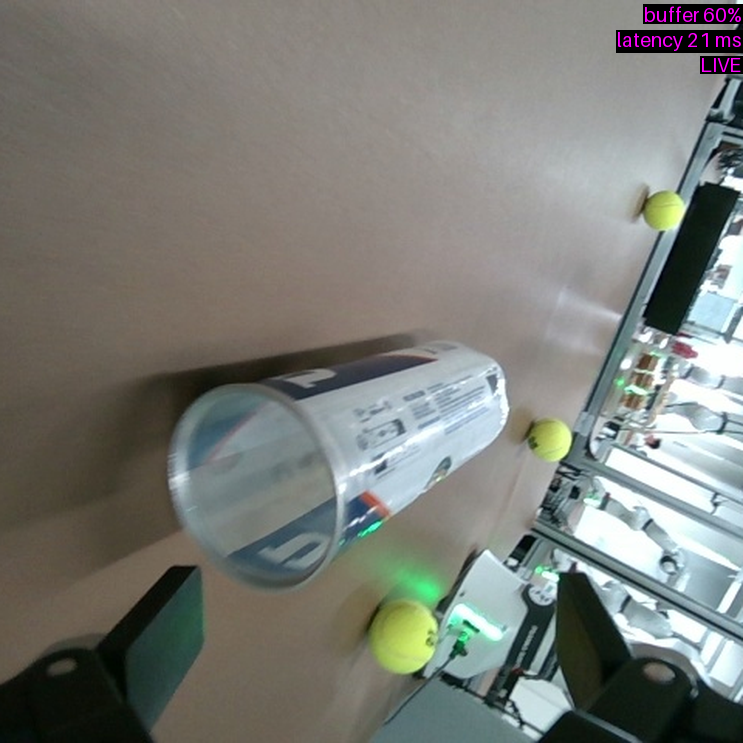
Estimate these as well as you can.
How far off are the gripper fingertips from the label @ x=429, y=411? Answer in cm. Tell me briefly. approx 11 cm
